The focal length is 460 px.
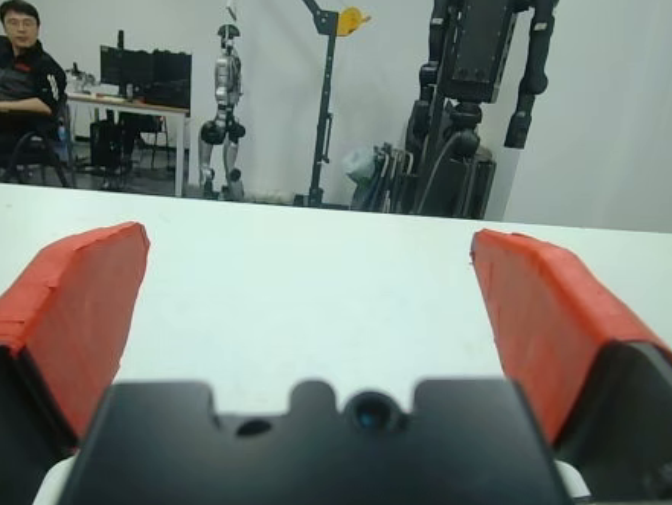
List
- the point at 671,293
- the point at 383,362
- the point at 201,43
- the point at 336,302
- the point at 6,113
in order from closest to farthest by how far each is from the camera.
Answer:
the point at 383,362, the point at 336,302, the point at 671,293, the point at 6,113, the point at 201,43

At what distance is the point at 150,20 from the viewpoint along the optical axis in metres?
3.783

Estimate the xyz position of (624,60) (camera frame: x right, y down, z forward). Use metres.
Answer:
(1.529, -1.018, 2.570)

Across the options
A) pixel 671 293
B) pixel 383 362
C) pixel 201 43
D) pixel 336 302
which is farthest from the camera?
pixel 201 43

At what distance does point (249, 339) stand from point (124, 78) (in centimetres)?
406.0

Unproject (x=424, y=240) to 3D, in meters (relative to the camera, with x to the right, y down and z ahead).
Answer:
(0.117, -0.016, 0.619)

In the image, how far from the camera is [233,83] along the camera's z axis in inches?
125.24

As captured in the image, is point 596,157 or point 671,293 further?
point 596,157

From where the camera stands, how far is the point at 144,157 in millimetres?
4018

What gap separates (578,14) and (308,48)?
162.1 cm

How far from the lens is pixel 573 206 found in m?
2.790

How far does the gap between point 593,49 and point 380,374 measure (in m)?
2.881

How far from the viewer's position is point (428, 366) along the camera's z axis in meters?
0.287

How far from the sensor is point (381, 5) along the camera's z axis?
3141 mm

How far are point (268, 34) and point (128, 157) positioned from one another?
1.692 m

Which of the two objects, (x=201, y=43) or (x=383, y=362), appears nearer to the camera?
(x=383, y=362)

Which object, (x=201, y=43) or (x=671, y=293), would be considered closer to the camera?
(x=671, y=293)

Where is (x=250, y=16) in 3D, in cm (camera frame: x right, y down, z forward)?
(-58.2, -159.8, 318.1)

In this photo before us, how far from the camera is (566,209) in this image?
2793 millimetres

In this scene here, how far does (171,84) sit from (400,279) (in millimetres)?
3761

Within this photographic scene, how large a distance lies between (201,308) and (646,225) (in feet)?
10.350

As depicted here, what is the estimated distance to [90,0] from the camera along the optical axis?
3740mm

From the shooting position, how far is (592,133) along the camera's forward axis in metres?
2.676
